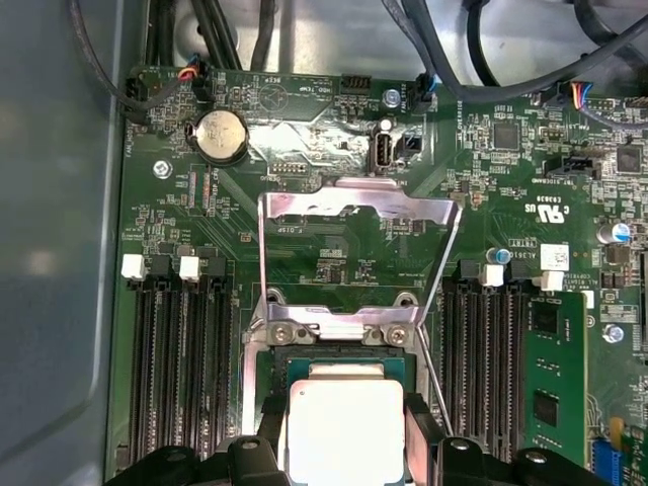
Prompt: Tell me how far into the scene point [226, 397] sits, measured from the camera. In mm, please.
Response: I'd say 159 millimetres.

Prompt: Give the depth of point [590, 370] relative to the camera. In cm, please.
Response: Its depth is about 17.2 centimetres.

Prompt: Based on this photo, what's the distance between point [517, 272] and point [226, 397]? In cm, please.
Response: Approximately 12.4 centimetres.

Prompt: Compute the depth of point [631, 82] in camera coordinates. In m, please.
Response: Roughly 0.191 metres.

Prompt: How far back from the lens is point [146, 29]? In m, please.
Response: 0.179 metres or so.

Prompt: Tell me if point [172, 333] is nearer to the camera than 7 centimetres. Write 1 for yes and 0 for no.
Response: 0

